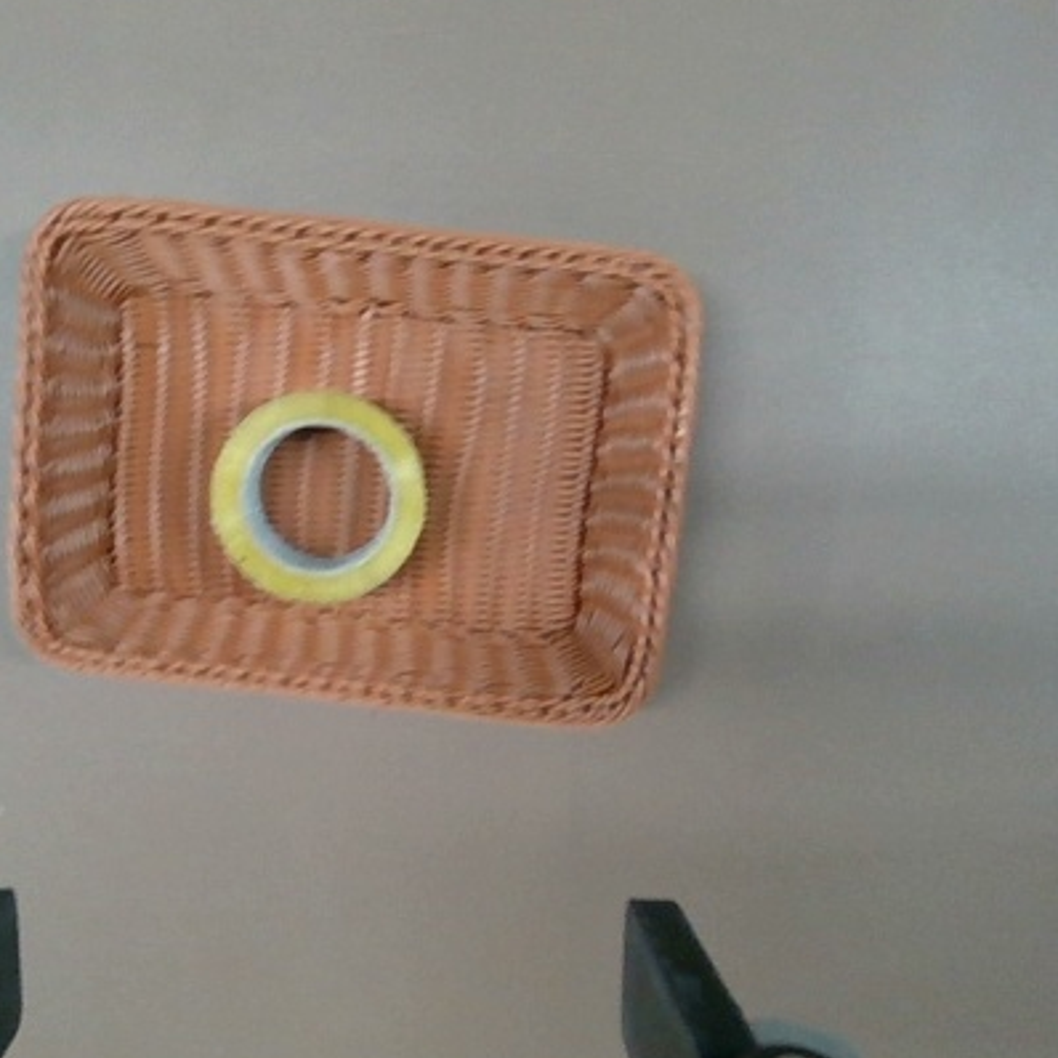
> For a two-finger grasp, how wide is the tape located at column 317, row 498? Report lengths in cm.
About 11.3 cm
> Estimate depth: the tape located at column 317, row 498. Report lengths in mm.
About 599 mm
